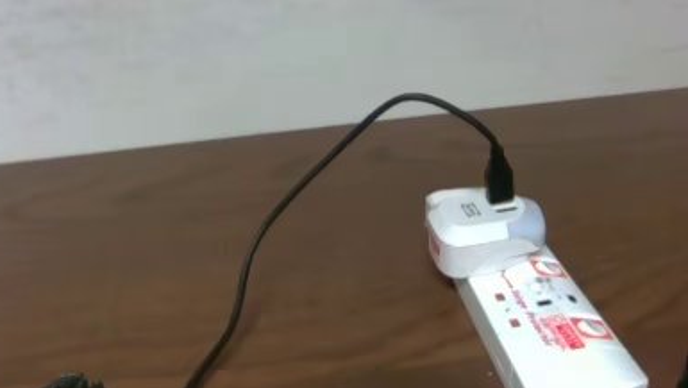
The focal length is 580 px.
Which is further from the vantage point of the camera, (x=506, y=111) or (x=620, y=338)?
(x=506, y=111)

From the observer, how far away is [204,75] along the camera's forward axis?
0.586 m

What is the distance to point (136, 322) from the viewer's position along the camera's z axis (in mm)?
374

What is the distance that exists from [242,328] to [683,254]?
30.2 cm

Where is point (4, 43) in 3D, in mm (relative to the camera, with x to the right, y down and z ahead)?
(-314, -139, 550)

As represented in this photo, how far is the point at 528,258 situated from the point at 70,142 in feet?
1.560

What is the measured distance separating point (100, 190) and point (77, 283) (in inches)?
5.57

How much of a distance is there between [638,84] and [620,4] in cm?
10.0

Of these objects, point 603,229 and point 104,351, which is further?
point 603,229

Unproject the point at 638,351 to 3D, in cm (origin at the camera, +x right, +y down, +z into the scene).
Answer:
(16.6, 8.9, 31.6)

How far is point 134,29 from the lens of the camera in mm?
557

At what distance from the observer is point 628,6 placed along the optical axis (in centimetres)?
60.2

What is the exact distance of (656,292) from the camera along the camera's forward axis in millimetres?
357

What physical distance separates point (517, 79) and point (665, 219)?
0.253 meters

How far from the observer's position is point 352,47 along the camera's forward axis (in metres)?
0.589

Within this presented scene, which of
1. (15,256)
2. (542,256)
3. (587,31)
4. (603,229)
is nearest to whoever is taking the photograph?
(542,256)

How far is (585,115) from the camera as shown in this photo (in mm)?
606

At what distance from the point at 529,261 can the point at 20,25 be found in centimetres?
49.4

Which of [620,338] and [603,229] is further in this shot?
[603,229]

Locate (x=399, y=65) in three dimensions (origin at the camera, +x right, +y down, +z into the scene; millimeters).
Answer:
(59, -134, 605)

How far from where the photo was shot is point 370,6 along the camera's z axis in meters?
0.573

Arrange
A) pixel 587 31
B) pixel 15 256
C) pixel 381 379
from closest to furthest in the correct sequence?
pixel 381 379
pixel 15 256
pixel 587 31

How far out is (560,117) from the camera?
0.606m
